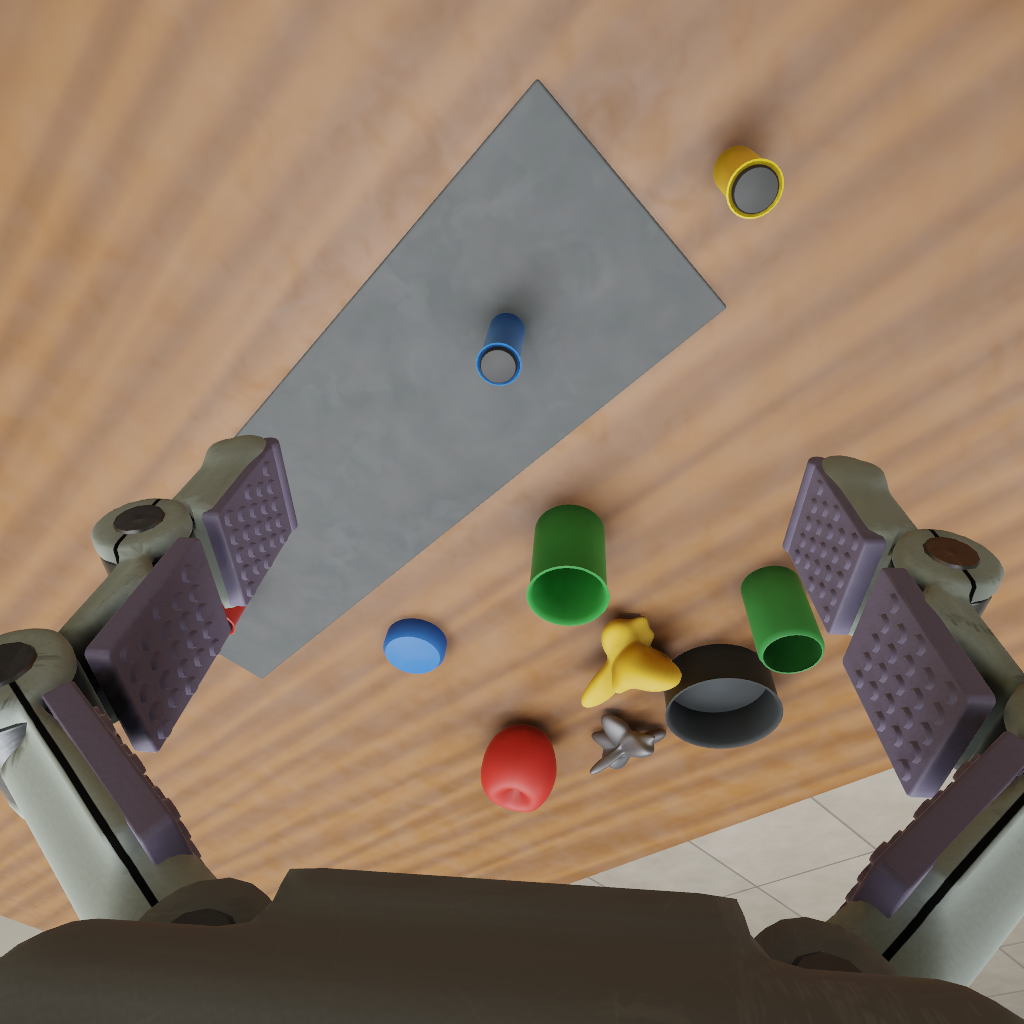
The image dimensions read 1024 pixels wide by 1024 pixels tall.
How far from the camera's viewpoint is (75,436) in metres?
0.606

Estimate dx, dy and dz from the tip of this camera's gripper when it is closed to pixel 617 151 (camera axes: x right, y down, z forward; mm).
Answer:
(64, -231, 291)

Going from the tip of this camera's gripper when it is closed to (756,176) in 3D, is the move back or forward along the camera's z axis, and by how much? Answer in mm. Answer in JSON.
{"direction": "forward", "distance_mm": 234}

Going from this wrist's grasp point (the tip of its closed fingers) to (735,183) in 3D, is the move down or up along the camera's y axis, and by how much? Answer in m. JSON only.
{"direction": "up", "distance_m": 0.184}

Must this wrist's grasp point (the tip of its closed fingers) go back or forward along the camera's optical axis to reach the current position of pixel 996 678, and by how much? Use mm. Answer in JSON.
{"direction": "back", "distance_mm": 53}

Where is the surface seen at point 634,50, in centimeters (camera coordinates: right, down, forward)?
(7.4, -27.9, 39.8)

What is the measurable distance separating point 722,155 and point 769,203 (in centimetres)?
6.5

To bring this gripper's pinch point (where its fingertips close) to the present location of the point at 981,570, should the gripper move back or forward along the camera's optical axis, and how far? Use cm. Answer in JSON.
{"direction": "back", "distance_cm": 4.0}

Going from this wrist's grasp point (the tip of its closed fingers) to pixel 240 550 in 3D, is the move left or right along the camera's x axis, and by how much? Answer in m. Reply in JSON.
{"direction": "left", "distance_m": 0.055}

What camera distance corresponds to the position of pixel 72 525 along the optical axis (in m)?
0.674

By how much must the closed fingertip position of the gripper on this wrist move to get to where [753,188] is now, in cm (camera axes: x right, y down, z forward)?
(13.3, -18.1, 23.7)

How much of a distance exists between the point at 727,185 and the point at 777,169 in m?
0.028

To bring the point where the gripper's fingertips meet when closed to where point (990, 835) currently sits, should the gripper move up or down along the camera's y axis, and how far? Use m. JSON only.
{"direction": "down", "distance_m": 0.038}

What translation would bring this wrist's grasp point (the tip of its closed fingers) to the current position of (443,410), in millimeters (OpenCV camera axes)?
(-63, -81, 414)

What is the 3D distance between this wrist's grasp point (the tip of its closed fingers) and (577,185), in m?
0.372

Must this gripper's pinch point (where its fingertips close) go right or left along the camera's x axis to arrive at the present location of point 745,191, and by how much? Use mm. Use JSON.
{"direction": "right", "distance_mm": 129}

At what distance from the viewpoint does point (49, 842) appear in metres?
0.074

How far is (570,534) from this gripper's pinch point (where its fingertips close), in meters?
0.432

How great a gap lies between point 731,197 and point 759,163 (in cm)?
2.2

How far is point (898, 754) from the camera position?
0.097 meters
